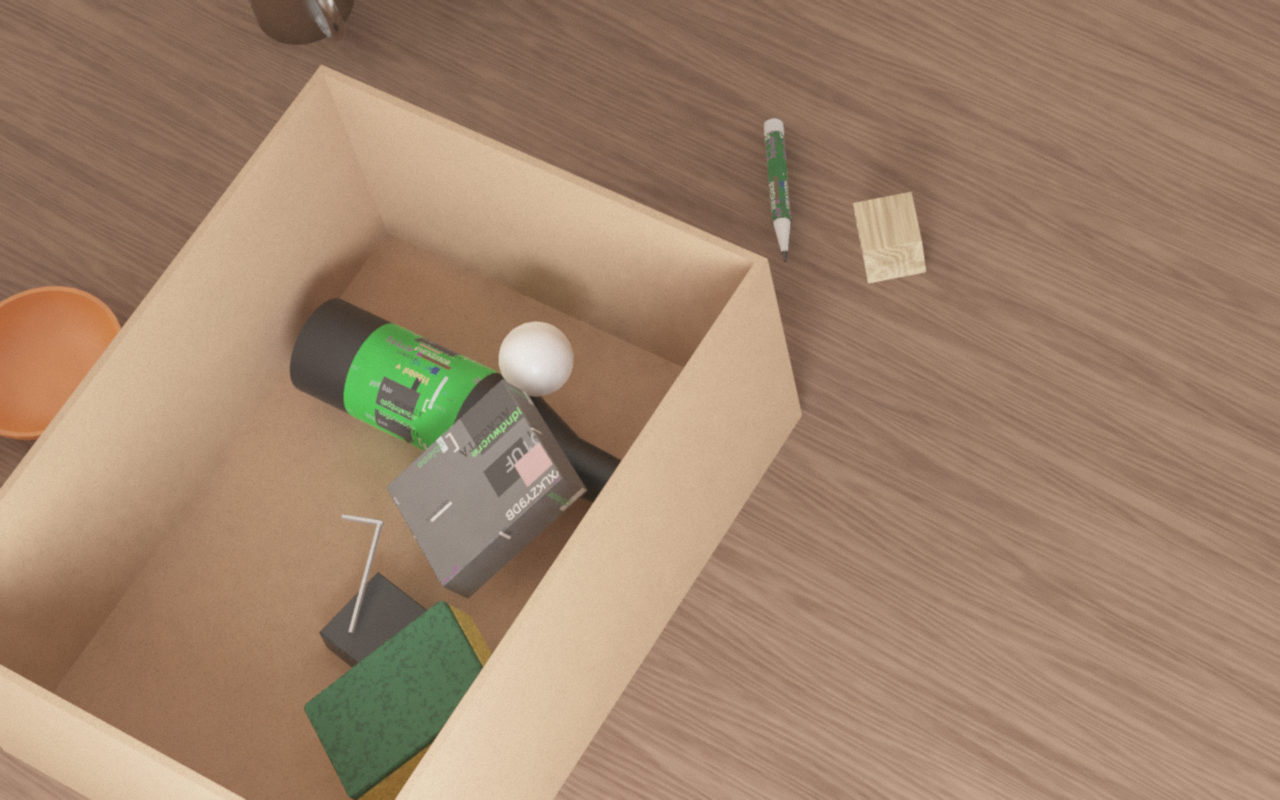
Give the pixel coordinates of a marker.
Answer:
[778, 182]

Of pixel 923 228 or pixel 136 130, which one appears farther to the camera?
pixel 136 130

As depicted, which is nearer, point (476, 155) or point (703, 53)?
point (476, 155)

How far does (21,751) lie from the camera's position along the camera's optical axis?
5.911 ft

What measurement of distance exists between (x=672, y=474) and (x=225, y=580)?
0.302 m

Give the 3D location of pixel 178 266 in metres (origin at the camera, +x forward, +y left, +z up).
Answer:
(1.773, 0.257, 0.074)

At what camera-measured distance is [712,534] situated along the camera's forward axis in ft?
5.941

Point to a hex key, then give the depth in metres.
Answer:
[368, 564], 1.814 metres

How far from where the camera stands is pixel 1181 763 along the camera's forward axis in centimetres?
171.5

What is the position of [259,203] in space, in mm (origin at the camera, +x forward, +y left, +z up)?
(1821, 218, 112)

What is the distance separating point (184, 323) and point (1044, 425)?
0.495m

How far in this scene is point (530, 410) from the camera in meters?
1.790

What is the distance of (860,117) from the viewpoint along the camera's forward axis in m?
1.960

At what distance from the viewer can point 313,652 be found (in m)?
1.827

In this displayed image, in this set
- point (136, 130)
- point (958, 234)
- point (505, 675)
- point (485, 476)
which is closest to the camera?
point (505, 675)

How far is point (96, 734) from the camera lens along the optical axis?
1.646 m

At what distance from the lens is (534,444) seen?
1.762m

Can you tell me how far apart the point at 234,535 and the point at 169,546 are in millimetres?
39

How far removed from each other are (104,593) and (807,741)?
420mm
